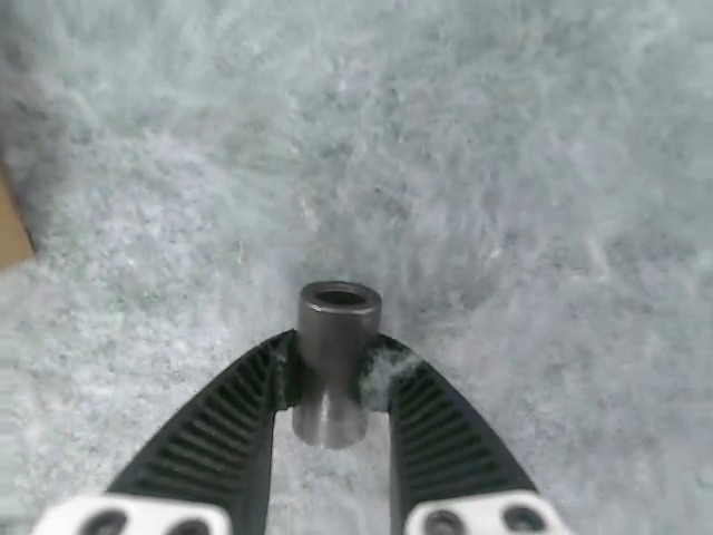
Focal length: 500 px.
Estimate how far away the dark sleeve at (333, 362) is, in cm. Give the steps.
True size: about 3.9 cm
Endpoints: (324, 446), (342, 281)
Size in pixels = sqrt((342 - 324)^2 + (446 - 281)^2) = 166 px
Depth = focal length * true size / size in pixels = 500 * 3.9 / 166 = 11.7 cm
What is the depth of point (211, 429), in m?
0.093
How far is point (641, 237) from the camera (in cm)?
12.1
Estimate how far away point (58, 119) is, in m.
0.121
